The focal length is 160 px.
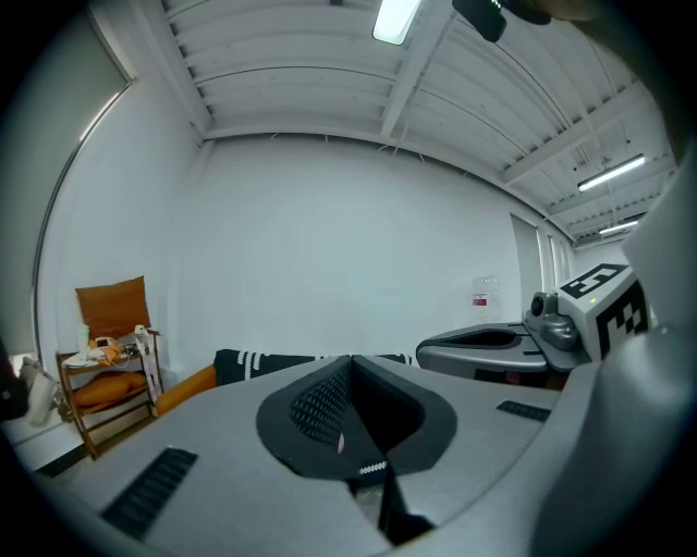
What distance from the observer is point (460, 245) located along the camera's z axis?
170.7cm

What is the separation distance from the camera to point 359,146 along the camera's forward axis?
5.442ft

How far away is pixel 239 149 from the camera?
1393mm

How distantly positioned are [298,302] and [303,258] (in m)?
0.38

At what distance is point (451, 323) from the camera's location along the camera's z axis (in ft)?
5.07

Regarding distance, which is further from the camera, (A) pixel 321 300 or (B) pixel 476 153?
(B) pixel 476 153

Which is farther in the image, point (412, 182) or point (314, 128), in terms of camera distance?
point (412, 182)

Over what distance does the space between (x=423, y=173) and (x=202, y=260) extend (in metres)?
2.58

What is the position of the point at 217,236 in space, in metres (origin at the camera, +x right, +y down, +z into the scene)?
(-1.213, -0.363, 1.251)

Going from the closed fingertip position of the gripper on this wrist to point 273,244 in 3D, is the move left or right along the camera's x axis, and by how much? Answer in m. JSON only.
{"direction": "left", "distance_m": 0.667}

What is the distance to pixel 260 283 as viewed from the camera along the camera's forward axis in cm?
127.8

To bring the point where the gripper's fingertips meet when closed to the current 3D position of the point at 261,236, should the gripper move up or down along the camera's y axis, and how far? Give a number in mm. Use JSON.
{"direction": "up", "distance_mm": 402}

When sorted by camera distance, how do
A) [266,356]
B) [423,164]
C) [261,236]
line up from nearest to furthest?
[266,356], [261,236], [423,164]

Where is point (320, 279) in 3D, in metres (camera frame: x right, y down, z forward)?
(-0.247, 0.024, 1.375)

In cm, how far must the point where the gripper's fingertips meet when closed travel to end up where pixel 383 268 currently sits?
142.1

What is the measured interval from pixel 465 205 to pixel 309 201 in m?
1.96

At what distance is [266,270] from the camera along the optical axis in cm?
130.0

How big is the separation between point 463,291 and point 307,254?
1.68m

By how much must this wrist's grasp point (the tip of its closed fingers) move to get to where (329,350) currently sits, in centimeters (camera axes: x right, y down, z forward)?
(-18.0, 57.1, 119.3)

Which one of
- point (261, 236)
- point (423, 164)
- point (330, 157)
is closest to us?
point (261, 236)

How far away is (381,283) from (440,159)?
6.045 feet

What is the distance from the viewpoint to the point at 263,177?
1402 mm

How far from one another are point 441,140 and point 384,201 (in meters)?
1.28

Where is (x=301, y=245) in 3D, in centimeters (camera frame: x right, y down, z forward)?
(-42.4, -26.9, 138.6)

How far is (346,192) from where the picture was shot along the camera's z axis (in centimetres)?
153.7

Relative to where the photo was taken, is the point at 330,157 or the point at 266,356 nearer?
the point at 266,356

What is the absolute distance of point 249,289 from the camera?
49.34 inches
